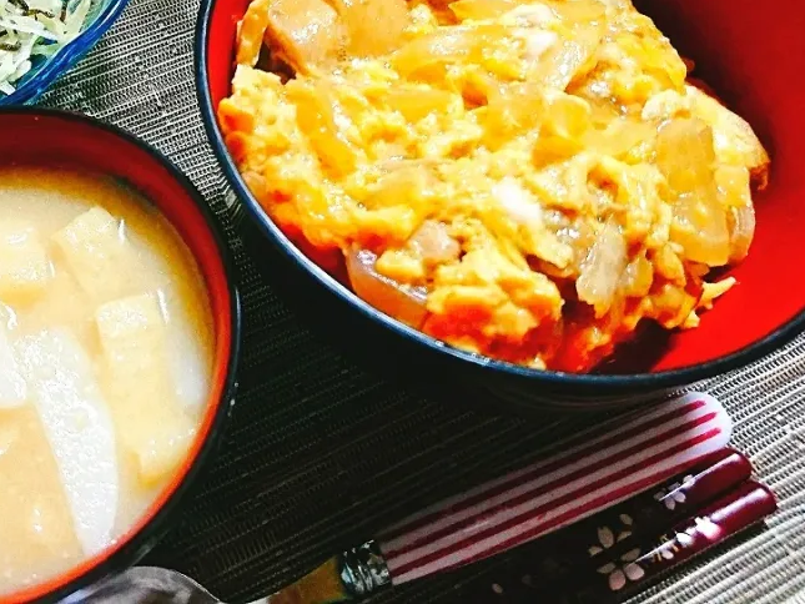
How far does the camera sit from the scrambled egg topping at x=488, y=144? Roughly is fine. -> About 29 cm
